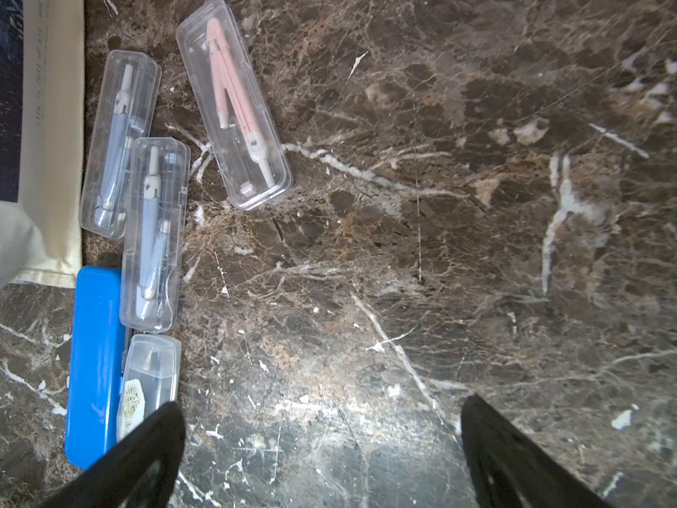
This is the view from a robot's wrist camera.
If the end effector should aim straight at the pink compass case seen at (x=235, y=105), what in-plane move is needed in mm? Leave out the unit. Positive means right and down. -61, -85
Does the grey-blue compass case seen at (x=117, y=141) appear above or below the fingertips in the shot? above
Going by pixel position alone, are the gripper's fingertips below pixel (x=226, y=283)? yes
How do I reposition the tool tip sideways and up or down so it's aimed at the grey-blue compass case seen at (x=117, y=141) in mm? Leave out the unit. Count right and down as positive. -168, -60
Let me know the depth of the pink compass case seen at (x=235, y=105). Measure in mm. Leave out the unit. 198
